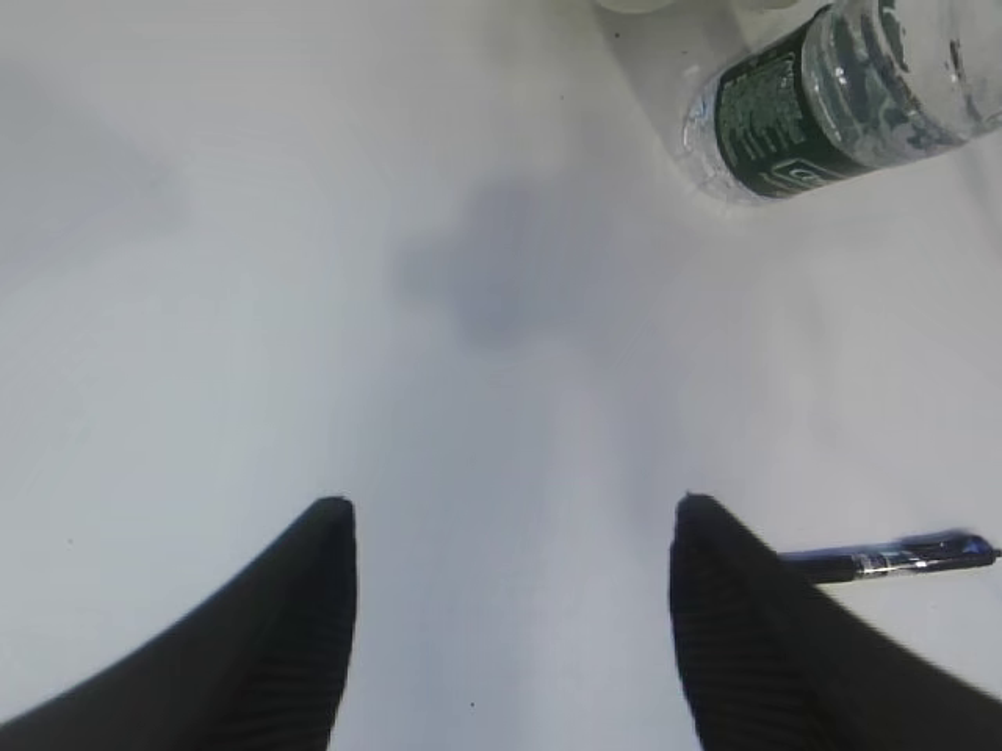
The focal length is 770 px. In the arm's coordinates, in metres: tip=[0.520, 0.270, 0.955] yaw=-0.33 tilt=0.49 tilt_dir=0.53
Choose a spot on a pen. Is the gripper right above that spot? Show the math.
Pen: pixel (947, 551)
Spot straight below the gripper: (352, 433)
Offset right in the image ≈ 0.284 m
Offset up in the image ≈ -0.062 m
Image right, in the arm's axes = (cos(yaw), sin(yaw)) = (cos(-0.33), sin(-0.33)) = (0.946, -0.324)
Image up, in the arm's axes = (-sin(yaw), cos(yaw)) = (0.324, 0.946)
Move = offset right · image right + offset up · image up = 0.284 · (0.946, -0.324) + (-0.062) · (0.324, 0.946) = (0.249, -0.151) m
Target = tip + move = (0.520, 0.270) + (0.249, -0.151) = (0.769, 0.119) m
Length of the move = √(0.249² + (-0.151)²) = 0.291 m
Lined up (within 0.02 m)? 0.291 ≥ 0.02, so no
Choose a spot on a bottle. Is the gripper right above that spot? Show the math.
Bottle: pixel (879, 85)
Spot straight below the gripper: (352, 433)
Offset right in the image ≈ 0.146 m
Offset up in the image ≈ 0.116 m
Image right, in the arm's axes = (cos(yaw), sin(yaw)) = (cos(-0.33), sin(-0.33)) = (0.946, -0.324)
Image up, in the arm's axes = (-sin(yaw), cos(yaw)) = (0.324, 0.946)
Move = offset right · image right + offset up · image up = 0.146 · (0.946, -0.324) + 0.116 · (0.324, 0.946) = (0.176, 0.062) m
Target = tip + move = (0.520, 0.270) + (0.176, 0.062) = (0.696, 0.332) m
Length of the move = √(0.176² + 0.062²) = 0.187 m
Lined up (within 0.02 m)? 0.187 ≥ 0.02, so no
